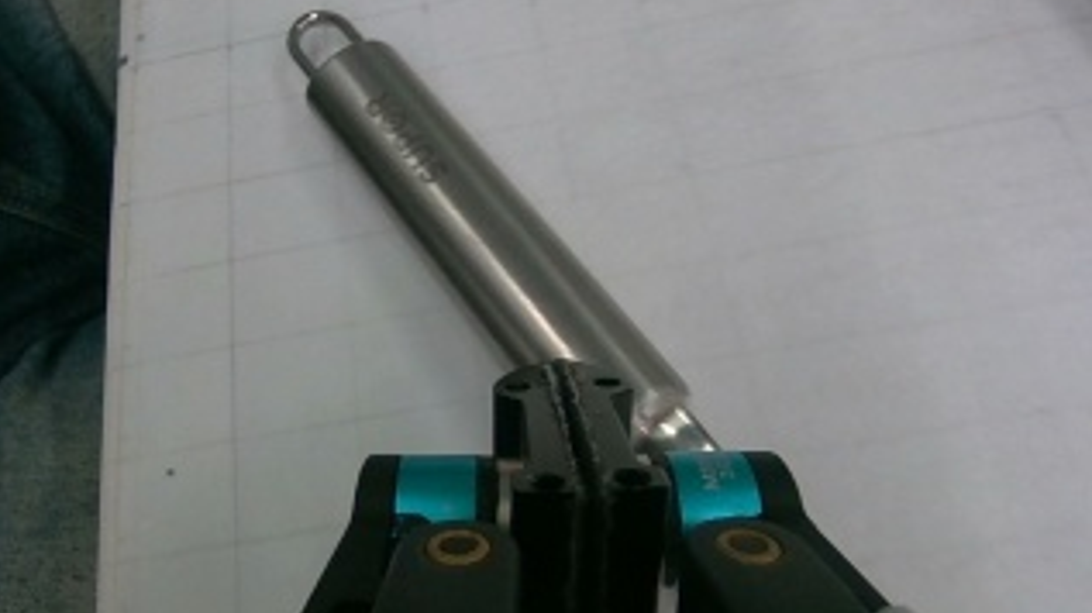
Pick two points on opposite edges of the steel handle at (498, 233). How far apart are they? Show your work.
Physical size ≈ 2.1 cm
Endpoints: (449, 277), (529, 207)
Size in pixels = sqrt((529 - 449)^2 + (277 - 207)^2) = 106 px
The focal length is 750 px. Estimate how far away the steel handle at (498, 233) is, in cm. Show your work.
Depth = focal length * physical size / size in pixels = 750 * 2.1 / 106 = 14.9 cm
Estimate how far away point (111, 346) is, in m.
0.152
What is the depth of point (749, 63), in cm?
15.6
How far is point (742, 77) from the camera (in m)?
0.155
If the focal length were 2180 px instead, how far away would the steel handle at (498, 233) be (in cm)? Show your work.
Depth = focal length * physical size / size in pixels = 2180 * 2.1 / 106 = 43.2 cm
